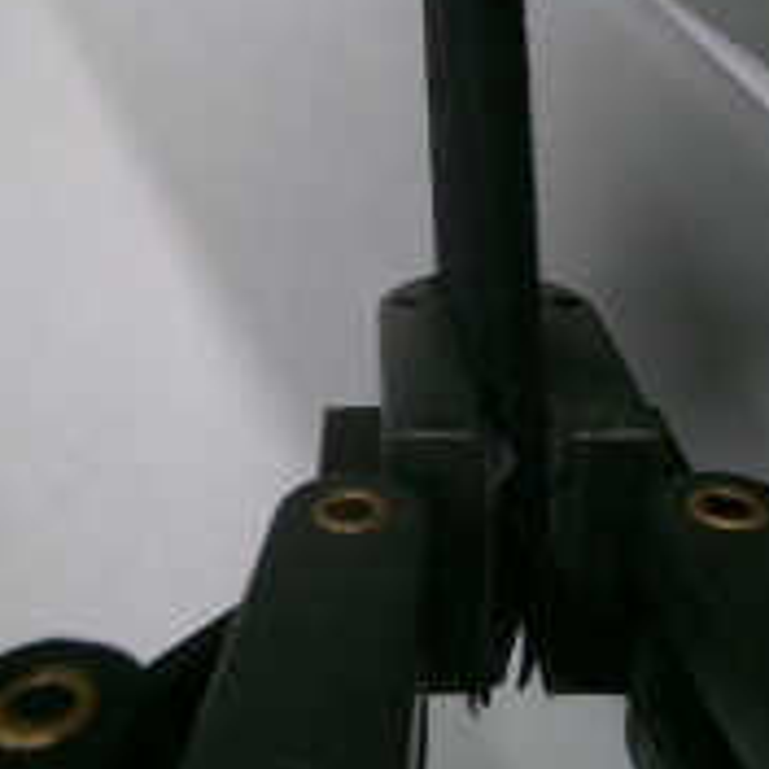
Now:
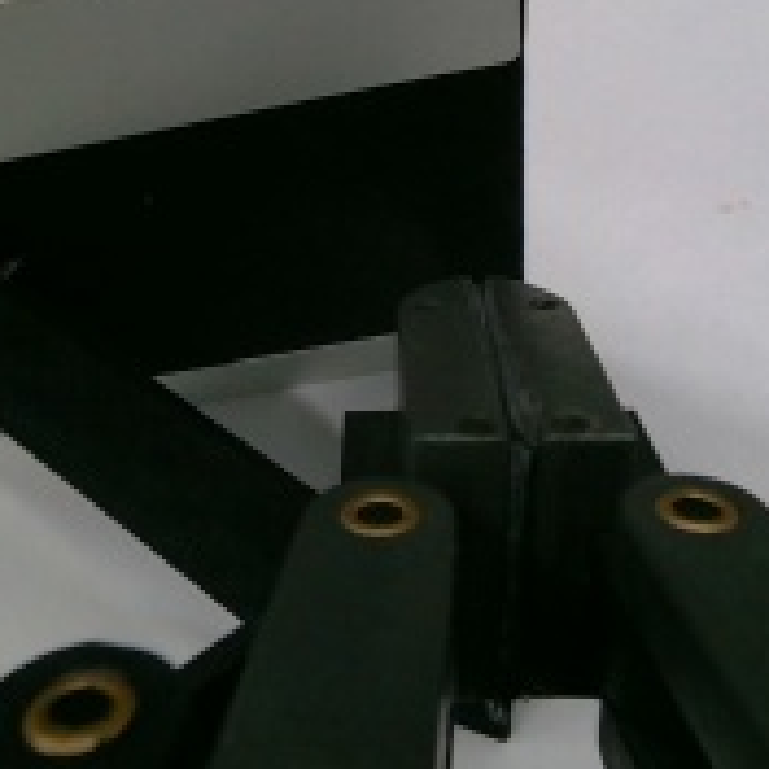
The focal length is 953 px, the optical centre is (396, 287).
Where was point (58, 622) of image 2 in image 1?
hidden
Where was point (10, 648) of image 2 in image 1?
hidden
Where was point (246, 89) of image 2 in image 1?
moved
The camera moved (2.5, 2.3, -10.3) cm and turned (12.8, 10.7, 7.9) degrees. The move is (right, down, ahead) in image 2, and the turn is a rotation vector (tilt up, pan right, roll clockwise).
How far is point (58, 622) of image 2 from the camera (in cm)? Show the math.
In image 1: hidden, so can't triangulate
Depth ~ 22.3 cm
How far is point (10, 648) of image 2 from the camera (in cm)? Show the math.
In image 1: hidden, so can't triangulate
Depth ~ 22.1 cm
